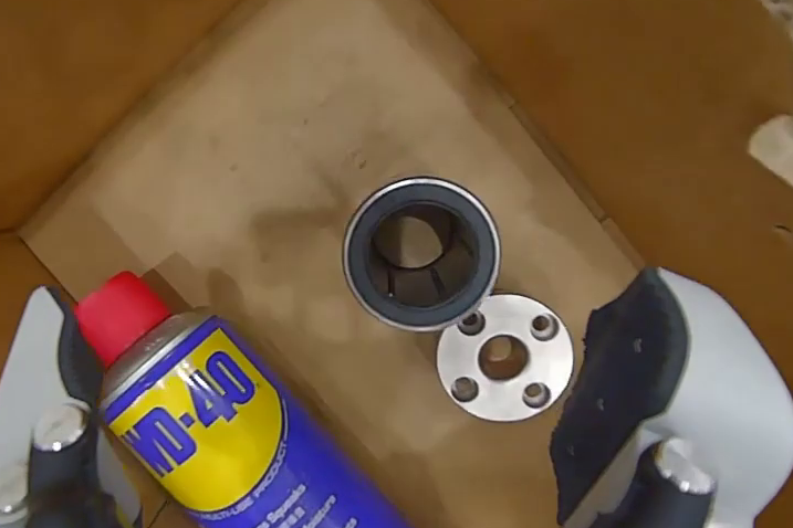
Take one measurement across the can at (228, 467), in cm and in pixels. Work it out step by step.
Real size ~ 6.0 cm
Opposite edges: (184, 508), (300, 402)
Apparent size = sqrt((300 - 184)**2 + (508 - 402)**2) = 157 px
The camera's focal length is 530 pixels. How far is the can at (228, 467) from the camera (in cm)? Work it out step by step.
Distance = focal length * real size / apparent size = 530 * 6.0 / 157 = 20.3 cm
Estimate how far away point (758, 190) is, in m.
0.113
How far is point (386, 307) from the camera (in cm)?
17.6
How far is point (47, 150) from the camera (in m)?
0.220
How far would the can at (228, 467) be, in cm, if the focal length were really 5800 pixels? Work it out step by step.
Distance = focal length * real size / apparent size = 5800 * 6.0 / 157 = 221.7 cm
